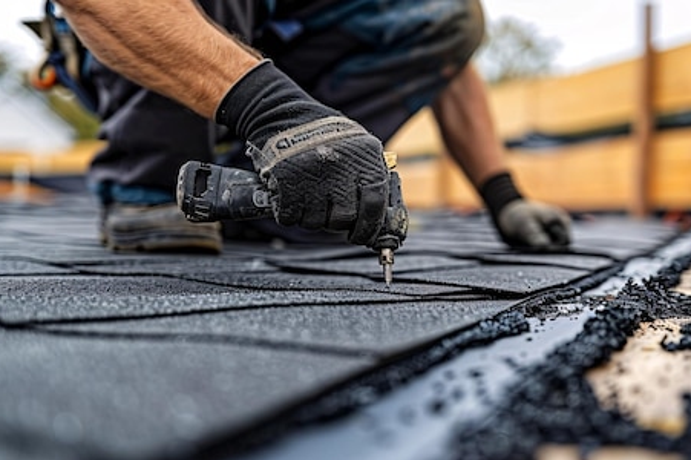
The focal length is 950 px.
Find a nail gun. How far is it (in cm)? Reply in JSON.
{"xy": [256, 204], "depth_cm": 83.1}
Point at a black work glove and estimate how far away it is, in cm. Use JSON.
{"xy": [308, 155], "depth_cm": 80.2}
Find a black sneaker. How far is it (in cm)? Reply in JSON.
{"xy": [157, 229], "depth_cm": 111.1}
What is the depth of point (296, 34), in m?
1.189
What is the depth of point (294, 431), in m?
0.543
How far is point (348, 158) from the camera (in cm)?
80.6
